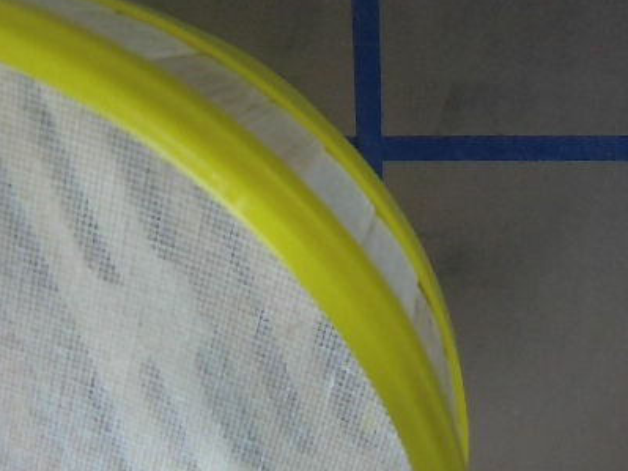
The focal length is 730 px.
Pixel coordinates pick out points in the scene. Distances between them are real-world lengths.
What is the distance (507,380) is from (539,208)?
81mm

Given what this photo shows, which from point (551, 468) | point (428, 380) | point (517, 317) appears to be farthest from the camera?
point (551, 468)

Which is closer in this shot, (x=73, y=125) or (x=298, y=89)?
(x=73, y=125)

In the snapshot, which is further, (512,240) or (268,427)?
(512,240)

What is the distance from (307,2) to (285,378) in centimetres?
15.6

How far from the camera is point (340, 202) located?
0.127 meters

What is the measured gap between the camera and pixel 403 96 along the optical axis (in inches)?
10.91

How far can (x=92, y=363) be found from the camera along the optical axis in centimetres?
17.7

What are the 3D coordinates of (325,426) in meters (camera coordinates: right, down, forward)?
(0.003, 0.044, 0.166)

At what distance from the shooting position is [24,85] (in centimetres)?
15.6

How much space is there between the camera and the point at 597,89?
0.267 meters

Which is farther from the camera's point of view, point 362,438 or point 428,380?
point 362,438

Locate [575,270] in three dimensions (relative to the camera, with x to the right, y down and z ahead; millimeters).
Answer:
(109, 14, 293)

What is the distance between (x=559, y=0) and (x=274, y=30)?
105 millimetres

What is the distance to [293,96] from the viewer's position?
159mm

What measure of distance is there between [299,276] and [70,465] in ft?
0.347

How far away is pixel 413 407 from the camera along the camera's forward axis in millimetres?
119

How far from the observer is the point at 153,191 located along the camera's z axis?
0.158 m

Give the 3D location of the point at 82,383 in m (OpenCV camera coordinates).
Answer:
(-0.054, 0.035, 0.179)

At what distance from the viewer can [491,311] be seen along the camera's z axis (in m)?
0.304

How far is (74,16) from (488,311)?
222 millimetres

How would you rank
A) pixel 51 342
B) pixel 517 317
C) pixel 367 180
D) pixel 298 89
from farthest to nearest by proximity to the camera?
pixel 517 317 → pixel 298 89 → pixel 51 342 → pixel 367 180
